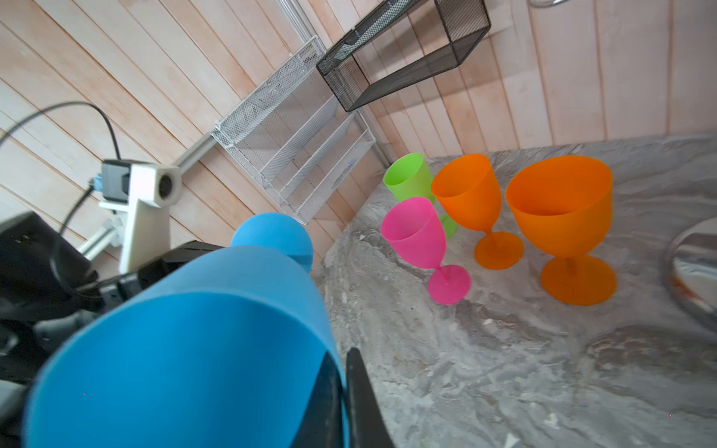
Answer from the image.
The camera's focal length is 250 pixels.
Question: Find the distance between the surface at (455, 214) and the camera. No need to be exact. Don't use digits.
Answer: three hundred sixty-two millimetres

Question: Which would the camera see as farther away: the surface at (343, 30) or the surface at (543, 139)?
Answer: the surface at (343, 30)

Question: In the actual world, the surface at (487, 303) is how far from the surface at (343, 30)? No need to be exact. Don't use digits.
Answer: six hundred eighty-five millimetres

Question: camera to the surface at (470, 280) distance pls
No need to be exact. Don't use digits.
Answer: four hundred twenty-five millimetres

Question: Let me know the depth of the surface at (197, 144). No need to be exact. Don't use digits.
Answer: six hundred two millimetres

